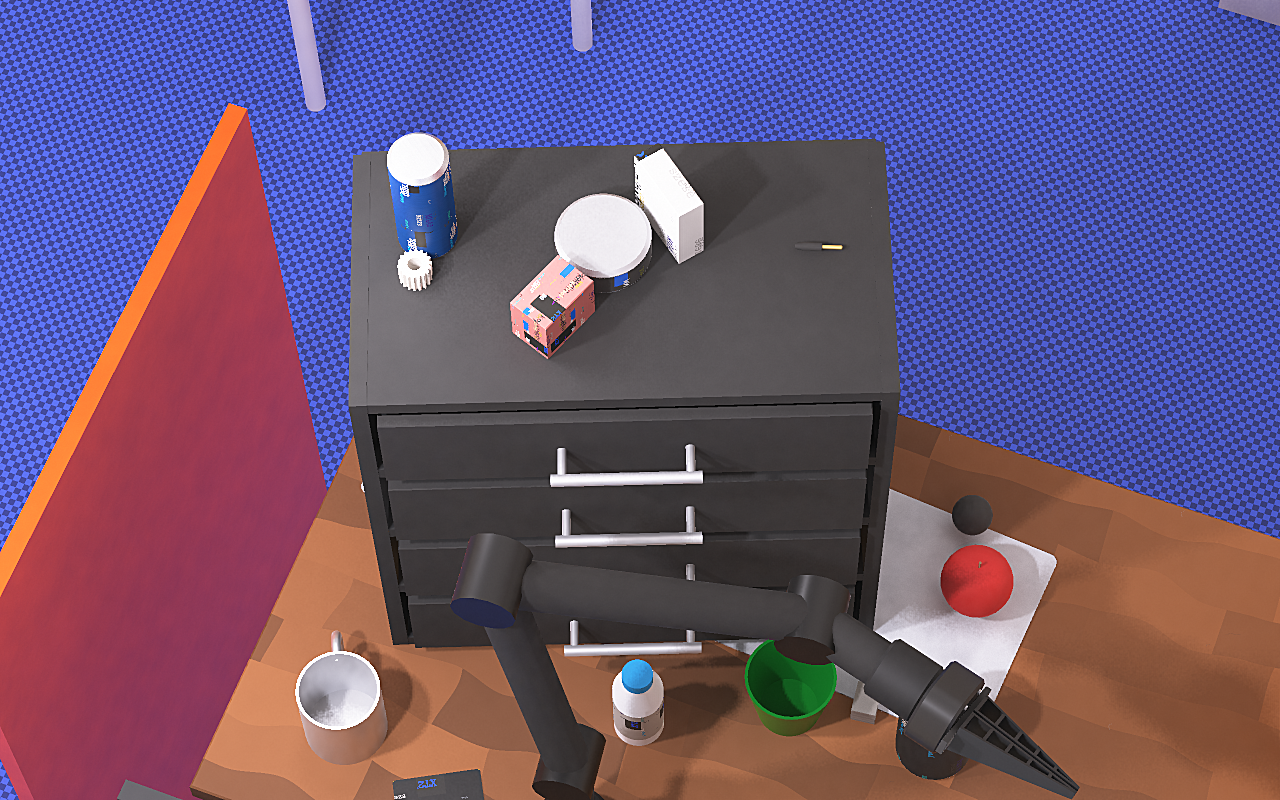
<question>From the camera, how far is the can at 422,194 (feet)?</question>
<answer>9.8 ft</answer>
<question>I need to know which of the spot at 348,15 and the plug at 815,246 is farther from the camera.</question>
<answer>The spot at 348,15</answer>
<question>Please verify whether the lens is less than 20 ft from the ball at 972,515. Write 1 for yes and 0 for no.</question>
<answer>1</answer>
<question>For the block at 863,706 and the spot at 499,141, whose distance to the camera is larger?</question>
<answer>The spot at 499,141</answer>
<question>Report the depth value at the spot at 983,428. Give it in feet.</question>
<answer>15.1 ft</answer>
